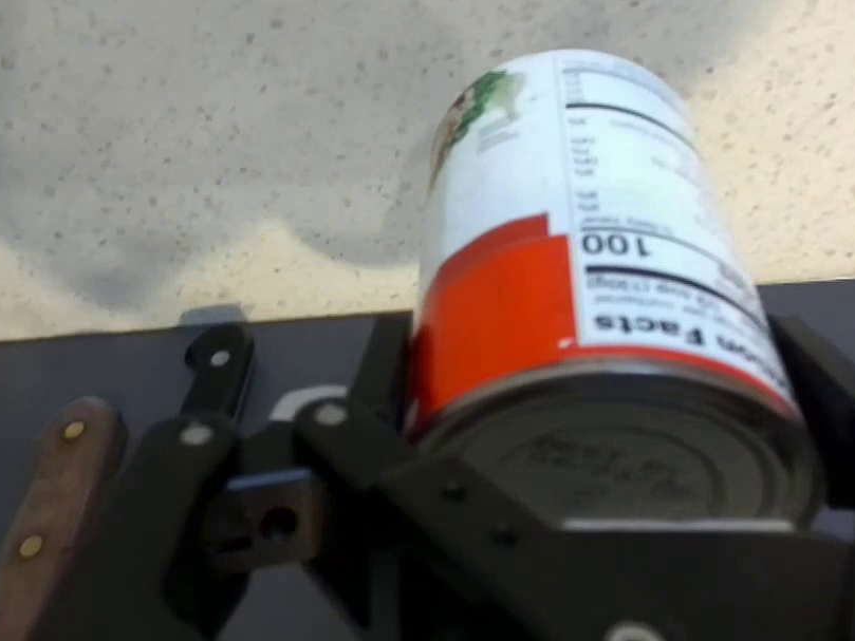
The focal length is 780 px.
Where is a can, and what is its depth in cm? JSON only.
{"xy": [601, 389], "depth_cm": 12.5}
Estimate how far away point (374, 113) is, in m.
0.266
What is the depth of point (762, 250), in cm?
30.4
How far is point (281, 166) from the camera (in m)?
0.282
